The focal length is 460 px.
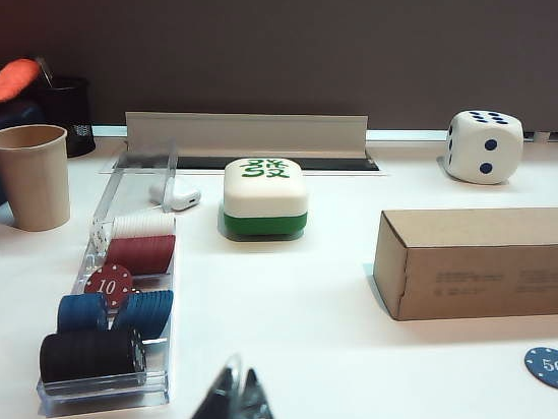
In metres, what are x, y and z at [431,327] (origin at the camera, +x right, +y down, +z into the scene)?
(0.119, 0.093, 0.363)

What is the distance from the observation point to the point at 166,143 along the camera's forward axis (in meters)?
0.70

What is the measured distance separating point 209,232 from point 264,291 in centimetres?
11.5

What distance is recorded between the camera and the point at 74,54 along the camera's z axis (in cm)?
67.0

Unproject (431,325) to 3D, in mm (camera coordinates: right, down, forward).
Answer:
(120, 92, 365)

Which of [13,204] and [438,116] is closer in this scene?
[13,204]

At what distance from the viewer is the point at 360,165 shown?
671 mm

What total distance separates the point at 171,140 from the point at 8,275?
342 mm

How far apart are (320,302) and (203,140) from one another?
39.6 cm

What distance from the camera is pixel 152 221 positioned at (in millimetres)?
423

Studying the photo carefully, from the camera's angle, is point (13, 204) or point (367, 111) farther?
point (367, 111)

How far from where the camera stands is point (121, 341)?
286mm

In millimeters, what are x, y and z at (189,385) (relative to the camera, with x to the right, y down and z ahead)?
(-59, 116, 307)

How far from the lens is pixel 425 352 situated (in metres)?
0.34

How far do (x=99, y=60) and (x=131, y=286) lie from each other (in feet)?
1.44

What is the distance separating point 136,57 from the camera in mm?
677

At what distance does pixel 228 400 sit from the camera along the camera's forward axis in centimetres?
8.7

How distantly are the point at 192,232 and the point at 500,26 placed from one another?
1.809ft

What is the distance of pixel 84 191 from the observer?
56.7 centimetres

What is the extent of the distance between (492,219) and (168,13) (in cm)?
51.2

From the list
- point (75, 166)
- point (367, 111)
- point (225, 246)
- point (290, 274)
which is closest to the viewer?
point (290, 274)

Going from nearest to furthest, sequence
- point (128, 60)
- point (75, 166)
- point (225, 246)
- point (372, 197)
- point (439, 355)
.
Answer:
point (439, 355) → point (225, 246) → point (372, 197) → point (75, 166) → point (128, 60)

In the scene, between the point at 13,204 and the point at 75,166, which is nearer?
the point at 13,204
